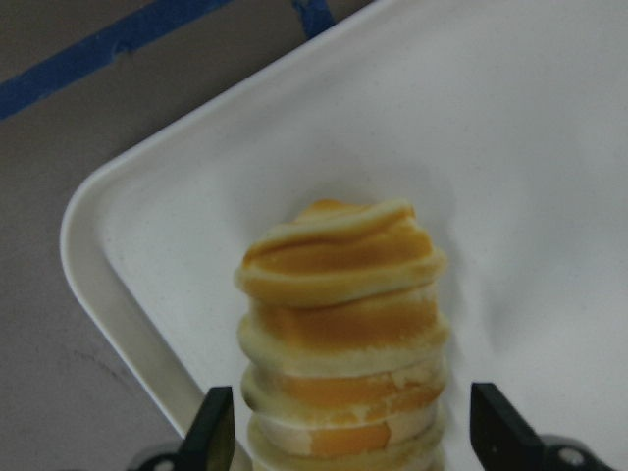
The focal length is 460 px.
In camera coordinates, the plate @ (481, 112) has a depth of 0.150 m.
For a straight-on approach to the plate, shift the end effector 0.043 m to the right and 0.099 m up.
